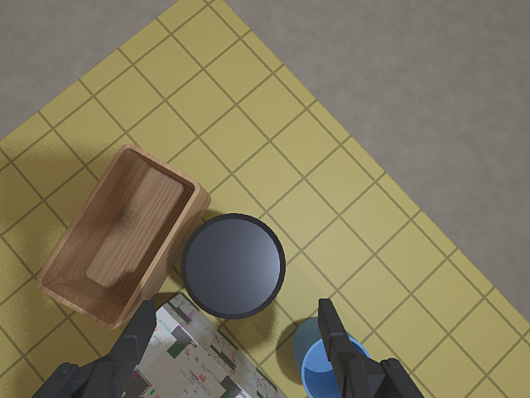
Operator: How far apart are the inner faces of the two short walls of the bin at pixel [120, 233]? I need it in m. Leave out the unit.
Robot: 0.12
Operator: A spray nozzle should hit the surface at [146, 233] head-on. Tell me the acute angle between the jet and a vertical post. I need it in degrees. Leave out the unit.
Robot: 0
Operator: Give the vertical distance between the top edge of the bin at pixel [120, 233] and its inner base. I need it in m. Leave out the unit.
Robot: 0.07
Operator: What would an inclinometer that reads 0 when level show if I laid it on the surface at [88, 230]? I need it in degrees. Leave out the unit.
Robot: 90
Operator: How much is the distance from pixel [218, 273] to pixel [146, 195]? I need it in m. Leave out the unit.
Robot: 0.16
